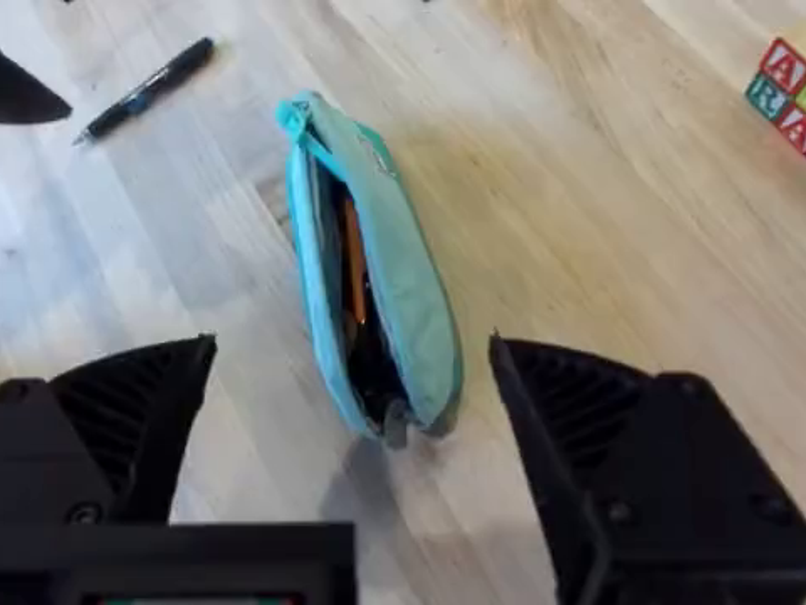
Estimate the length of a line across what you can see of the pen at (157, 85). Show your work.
True size ≈ 13.7 cm
Endpoints: (84, 142), (212, 44)
Size in the image = sqrt((212 - 84)^2 + (142 - 44)^2) = 161 px
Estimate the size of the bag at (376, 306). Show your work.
True size ≈ 20.8 cm
Endpoints: (333, 108), (405, 433)
Size in the image = sqrt((405 - 333)^2 + (433 - 108)^2) = 333 px
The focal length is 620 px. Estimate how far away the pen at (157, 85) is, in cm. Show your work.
Depth = focal length * true size / size in the image = 620 * 13.7 / 161 = 52.8 cm
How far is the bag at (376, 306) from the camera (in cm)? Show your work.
Depth = focal length * true size / size in the image = 620 * 20.8 / 333 = 38.7 cm
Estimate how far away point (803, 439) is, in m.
0.352
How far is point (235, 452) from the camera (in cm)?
41.6
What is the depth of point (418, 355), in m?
0.337
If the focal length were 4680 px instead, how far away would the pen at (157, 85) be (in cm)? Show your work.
Depth = focal length * true size / size in the image = 4680 * 13.7 / 161 = 398.2 cm
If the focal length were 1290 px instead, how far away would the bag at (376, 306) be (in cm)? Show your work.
Depth = focal length * true size / size in the image = 1290 * 20.8 / 333 = 80.6 cm
